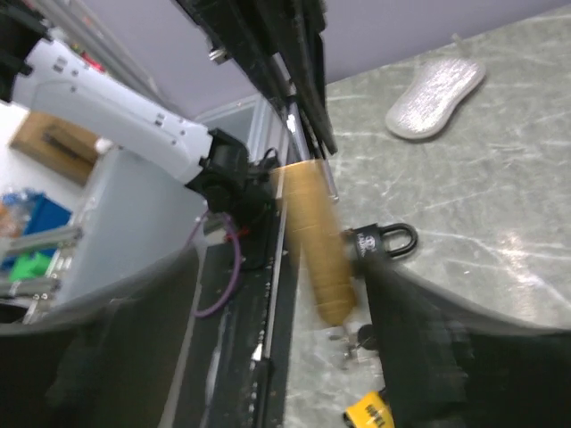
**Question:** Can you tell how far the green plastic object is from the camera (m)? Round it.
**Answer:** 0.78 metres.

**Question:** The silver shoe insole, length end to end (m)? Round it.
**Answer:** 0.15 metres.

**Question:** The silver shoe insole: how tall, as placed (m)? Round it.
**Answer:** 0.02 metres.

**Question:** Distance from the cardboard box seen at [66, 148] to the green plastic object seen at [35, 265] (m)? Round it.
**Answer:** 1.63 metres.

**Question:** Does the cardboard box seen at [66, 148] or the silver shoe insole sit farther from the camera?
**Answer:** The cardboard box.

